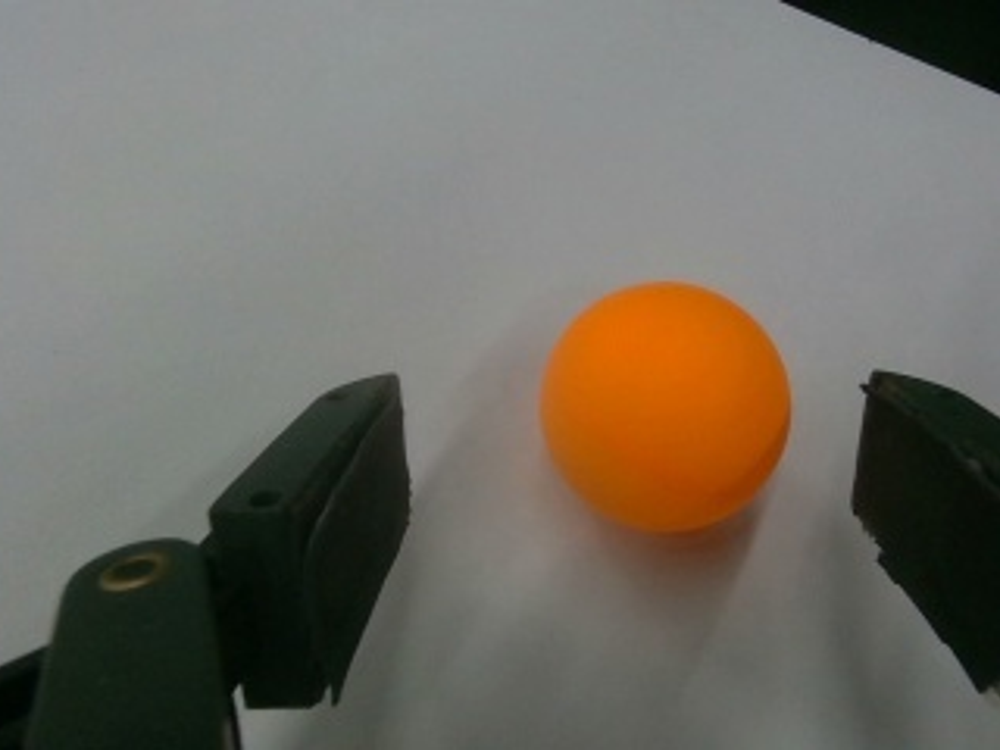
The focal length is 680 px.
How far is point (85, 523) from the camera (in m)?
0.106
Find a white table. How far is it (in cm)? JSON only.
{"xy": [139, 189], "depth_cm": 14.8}
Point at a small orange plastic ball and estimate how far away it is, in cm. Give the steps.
Location: (667, 404)
Opposite edges: (665, 282), (665, 535)
Apparent span = 535 - 282 = 253 px
True span: about 3.9 cm
Distance = focal length * true span / apparent span = 680 * 3.9 / 253 = 10.5 cm
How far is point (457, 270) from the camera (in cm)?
14.8
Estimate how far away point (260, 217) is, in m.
0.148
